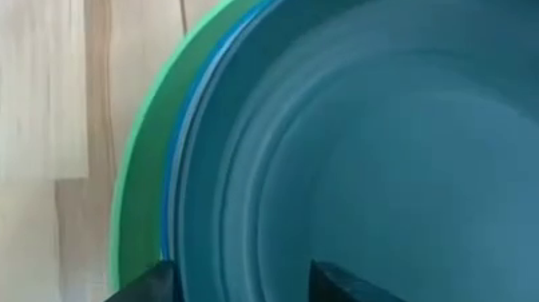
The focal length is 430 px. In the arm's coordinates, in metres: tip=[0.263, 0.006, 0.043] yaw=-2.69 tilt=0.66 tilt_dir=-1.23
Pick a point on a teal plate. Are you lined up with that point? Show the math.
Teal plate: at (419, 142)
Going straight down, the gripper lands at: (248, 285)
Gap right in the image ≈ 0.063 m
Gap up in the image ≈ 0.053 m
Image right, in the arm's axes = (cos(yaw), sin(yaw)) = (cos(-2.69), sin(-2.69)) = (-0.900, -0.436)
Image up, in the arm's axes = (-sin(yaw), cos(yaw)) = (0.436, -0.900)
Move = gap right * image right + gap up * image up = 0.063 * (-0.900, -0.436) + 0.053 * (0.436, -0.900) = (-0.034, -0.075) m
Target = tip + move = (0.263, 0.006) + (-0.034, -0.075) = (0.229, -0.069) m
Length of the move = sqrt((-0.034)^2 + (-0.075)^2) = 0.082 m
Lined up (within 0.02 m)? 0.082 >= 0.02, so no
